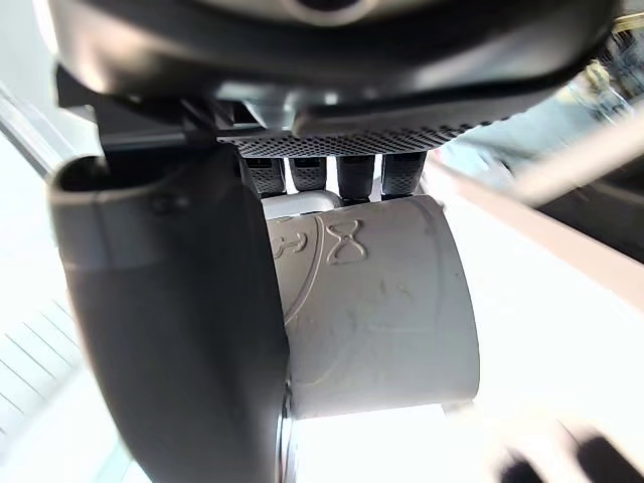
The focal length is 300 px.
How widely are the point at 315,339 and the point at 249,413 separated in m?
0.027

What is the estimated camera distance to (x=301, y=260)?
0.309 ft

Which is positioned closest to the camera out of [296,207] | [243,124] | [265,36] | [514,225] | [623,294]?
[265,36]

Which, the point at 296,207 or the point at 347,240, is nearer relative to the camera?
the point at 347,240

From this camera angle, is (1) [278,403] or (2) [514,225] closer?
(1) [278,403]

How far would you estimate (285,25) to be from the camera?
1.73 inches

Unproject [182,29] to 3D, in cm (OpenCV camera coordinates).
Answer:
(-2.1, -3.1, 4.3)

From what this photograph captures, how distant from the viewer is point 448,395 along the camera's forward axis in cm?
8.9

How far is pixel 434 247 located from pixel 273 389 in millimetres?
60

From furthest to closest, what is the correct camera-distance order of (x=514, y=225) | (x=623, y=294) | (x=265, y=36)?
(x=514, y=225)
(x=623, y=294)
(x=265, y=36)

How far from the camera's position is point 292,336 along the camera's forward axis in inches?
3.37

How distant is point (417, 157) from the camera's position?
0.113 meters

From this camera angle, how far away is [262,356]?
67mm

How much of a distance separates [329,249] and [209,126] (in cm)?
5.0

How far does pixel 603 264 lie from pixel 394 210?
0.296 m

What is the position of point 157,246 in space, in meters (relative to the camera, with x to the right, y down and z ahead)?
(-0.026, 0.000, 0.047)

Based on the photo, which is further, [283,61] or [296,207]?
[296,207]

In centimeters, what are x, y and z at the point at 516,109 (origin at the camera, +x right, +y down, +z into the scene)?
(4.0, -2.9, 6.3)

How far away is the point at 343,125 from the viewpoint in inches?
2.49

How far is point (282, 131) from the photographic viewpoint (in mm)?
75

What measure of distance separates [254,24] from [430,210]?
73mm

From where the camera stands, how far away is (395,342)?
0.086m

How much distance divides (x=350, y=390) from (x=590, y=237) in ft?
1.171
